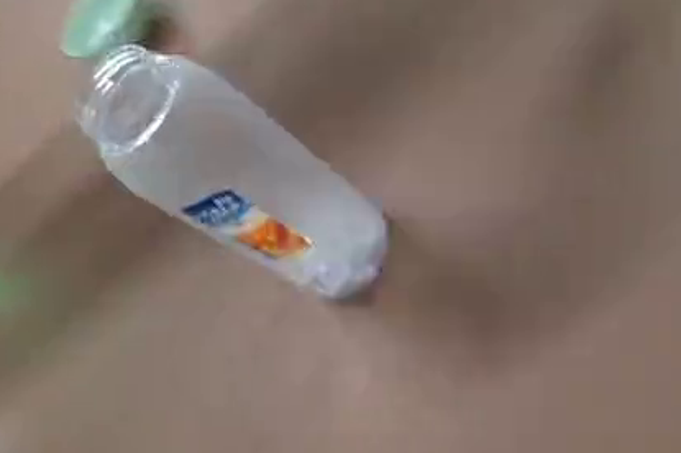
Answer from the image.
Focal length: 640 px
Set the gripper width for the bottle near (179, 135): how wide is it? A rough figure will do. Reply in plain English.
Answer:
It measures about 3 in.
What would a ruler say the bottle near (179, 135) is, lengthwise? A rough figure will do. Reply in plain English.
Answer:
9 in.
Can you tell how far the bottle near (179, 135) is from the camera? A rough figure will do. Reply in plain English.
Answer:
Roughly 14 in.
